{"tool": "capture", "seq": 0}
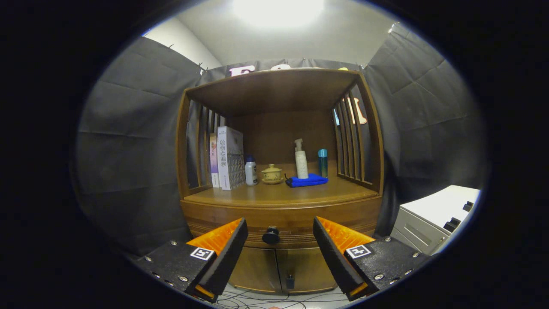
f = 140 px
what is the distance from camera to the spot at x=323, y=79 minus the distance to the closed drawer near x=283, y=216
2.1 inches
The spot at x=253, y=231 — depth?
11.4 inches
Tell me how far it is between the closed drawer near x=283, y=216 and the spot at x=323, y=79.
17.4 inches
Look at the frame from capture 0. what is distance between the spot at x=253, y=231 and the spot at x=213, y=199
5.8 inches
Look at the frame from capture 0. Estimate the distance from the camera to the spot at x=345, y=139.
20.2 inches
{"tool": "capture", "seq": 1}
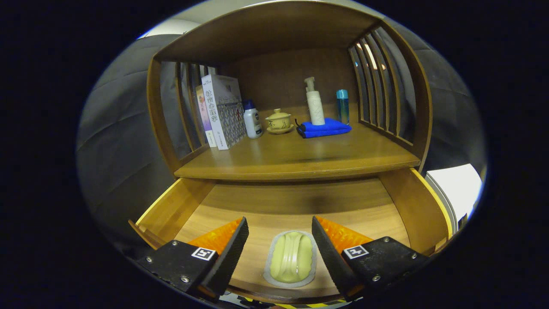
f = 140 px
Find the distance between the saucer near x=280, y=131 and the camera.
16.2 inches
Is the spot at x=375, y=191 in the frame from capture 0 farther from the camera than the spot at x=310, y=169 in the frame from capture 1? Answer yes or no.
Yes
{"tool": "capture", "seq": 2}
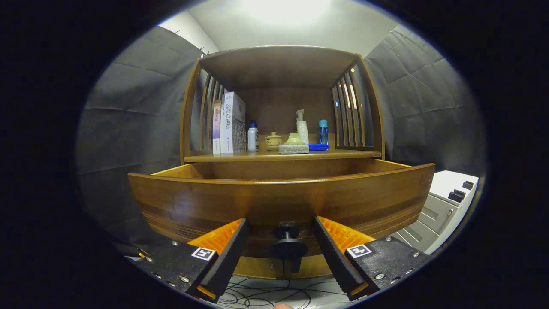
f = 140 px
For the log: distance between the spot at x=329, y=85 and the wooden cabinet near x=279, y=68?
11.2 inches
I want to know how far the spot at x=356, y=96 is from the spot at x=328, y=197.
16.9 inches
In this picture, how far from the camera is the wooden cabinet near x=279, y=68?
17.0 inches
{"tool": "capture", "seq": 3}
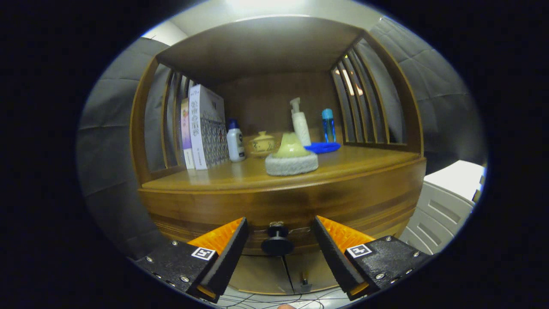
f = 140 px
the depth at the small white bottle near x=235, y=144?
14.3 inches
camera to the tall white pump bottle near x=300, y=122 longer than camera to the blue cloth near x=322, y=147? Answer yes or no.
Yes
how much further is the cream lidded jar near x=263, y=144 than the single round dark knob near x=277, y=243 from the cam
10.3 inches
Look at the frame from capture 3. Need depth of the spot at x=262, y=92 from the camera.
18.6 inches
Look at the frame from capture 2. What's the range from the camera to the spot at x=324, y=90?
24.3 inches
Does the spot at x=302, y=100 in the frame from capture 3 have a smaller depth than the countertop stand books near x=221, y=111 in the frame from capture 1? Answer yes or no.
No
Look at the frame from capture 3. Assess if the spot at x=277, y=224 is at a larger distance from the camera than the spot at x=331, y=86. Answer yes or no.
No
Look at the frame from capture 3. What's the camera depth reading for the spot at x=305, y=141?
16.0 inches
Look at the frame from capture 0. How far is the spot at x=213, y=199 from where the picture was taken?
13.4 inches
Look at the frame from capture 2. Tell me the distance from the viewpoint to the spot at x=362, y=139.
15.4 inches
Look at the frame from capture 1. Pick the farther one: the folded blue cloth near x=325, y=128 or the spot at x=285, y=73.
The spot at x=285, y=73
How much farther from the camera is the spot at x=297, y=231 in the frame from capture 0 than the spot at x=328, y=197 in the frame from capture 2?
5.3 inches
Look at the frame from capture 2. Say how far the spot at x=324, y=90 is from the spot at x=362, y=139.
15.9 inches
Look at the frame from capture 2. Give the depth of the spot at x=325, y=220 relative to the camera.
5.2 inches
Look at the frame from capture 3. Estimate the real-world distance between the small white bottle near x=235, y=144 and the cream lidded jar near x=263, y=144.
2.9 inches
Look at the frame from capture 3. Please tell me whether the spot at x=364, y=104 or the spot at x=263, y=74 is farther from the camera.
The spot at x=263, y=74
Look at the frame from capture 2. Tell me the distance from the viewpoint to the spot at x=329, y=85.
22.3 inches
